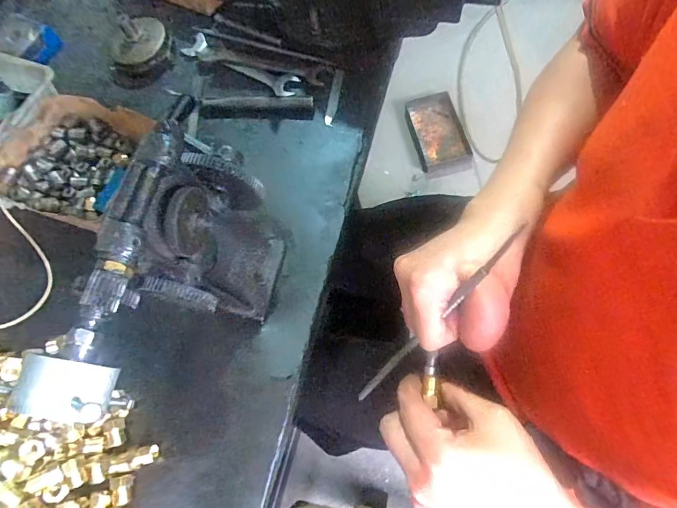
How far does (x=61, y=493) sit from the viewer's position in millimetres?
365

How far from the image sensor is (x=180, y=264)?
1.081ft

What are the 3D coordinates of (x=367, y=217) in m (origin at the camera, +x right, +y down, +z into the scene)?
(0.040, -0.049, 0.585)

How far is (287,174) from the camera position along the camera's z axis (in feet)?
1.603

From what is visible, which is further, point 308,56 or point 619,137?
point 308,56

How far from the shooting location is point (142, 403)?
0.411m

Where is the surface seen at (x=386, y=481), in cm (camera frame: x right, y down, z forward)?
(10.1, 46.7, 88.0)

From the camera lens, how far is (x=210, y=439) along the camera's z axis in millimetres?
390

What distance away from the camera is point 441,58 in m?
1.121

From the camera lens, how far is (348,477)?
0.894 m

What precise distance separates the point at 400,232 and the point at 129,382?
369 mm

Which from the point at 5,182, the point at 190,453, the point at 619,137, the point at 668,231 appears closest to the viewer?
the point at 668,231

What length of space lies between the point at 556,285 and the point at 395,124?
3.274ft

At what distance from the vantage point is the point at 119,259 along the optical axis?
273 millimetres

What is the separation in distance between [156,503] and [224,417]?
8.6cm

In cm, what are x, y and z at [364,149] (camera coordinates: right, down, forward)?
(3.0, -12.0, 49.3)

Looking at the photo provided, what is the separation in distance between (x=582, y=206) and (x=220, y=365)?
33.0 cm

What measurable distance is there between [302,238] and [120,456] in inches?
10.03

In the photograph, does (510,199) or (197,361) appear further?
(197,361)

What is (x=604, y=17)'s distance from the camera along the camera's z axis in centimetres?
30.9

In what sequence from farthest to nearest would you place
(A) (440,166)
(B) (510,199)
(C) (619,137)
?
1. (A) (440,166)
2. (B) (510,199)
3. (C) (619,137)

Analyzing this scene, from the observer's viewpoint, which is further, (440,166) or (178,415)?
(440,166)

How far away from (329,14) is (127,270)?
396mm
